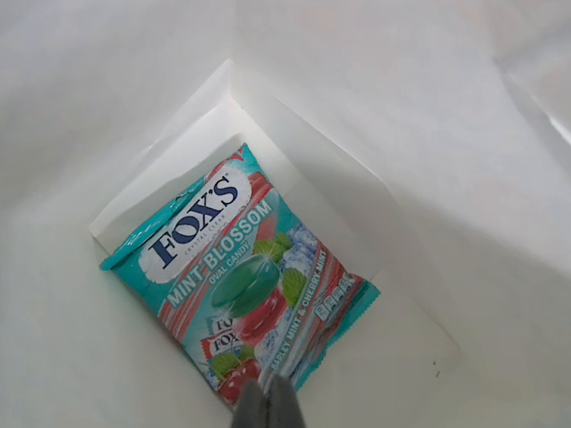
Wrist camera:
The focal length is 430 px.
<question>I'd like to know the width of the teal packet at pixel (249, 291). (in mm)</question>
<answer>approximately 154 millimetres</answer>
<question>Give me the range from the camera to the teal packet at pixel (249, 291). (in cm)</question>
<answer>approximately 30.6 centimetres</answer>
